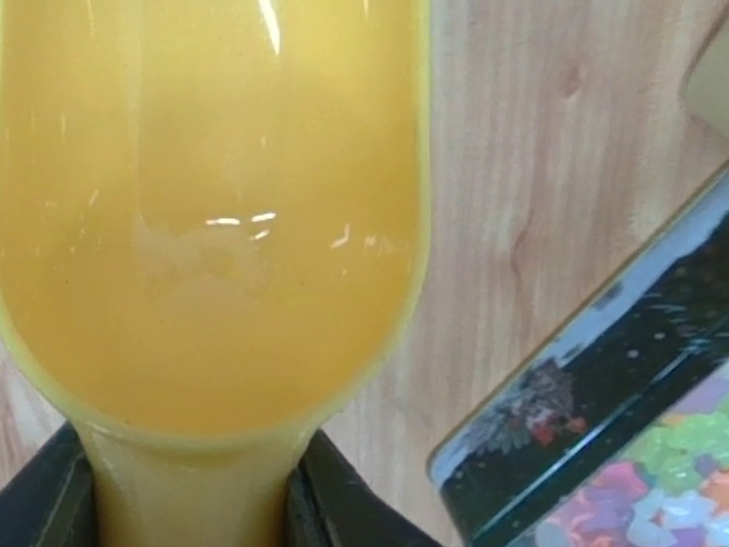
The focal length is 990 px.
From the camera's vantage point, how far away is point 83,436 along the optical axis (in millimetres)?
110

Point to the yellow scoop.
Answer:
[208,112]

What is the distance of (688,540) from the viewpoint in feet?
1.40

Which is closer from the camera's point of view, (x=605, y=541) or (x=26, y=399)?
(x=26, y=399)

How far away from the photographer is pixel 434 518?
1.336 ft

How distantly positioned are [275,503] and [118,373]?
0.075 feet

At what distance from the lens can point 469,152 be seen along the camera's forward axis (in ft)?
1.04

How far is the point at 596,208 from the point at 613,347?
0.152 ft

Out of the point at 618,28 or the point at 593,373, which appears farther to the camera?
the point at 593,373

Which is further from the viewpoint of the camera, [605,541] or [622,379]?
[605,541]

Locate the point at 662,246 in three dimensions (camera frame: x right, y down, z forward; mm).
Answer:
(97, -8, 351)

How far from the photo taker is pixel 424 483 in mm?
394

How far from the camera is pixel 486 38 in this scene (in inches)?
11.66

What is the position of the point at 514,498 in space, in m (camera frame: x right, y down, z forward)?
(0.049, 0.076, 0.344)

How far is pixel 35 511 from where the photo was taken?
3.77 inches

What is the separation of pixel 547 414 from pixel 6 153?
0.27m

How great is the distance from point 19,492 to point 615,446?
0.25 metres

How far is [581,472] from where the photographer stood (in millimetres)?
330
